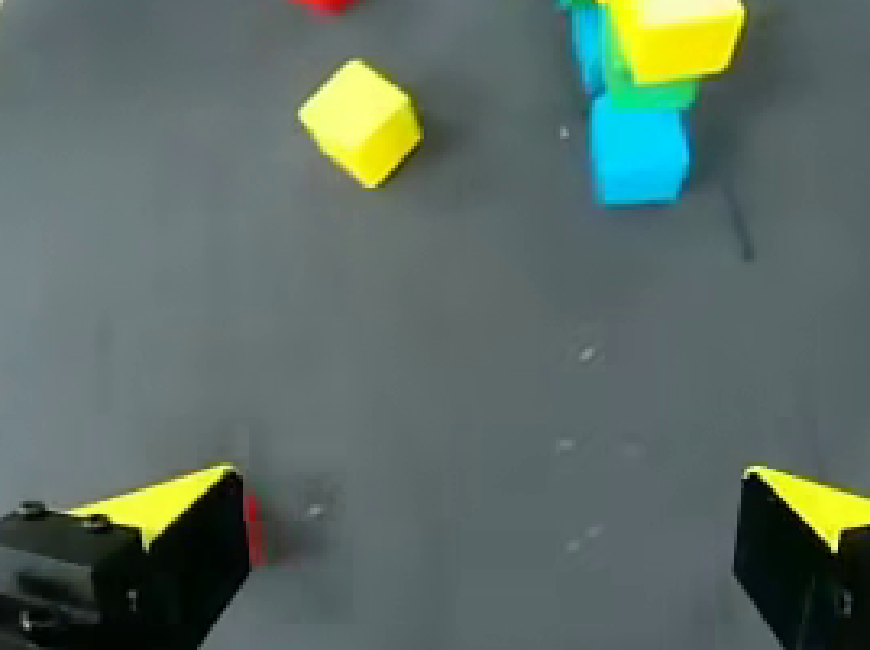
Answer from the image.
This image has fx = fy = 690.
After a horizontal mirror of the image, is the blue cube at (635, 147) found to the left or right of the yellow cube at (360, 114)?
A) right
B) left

B) left

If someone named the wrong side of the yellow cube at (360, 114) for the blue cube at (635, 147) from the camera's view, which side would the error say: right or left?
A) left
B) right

A) left

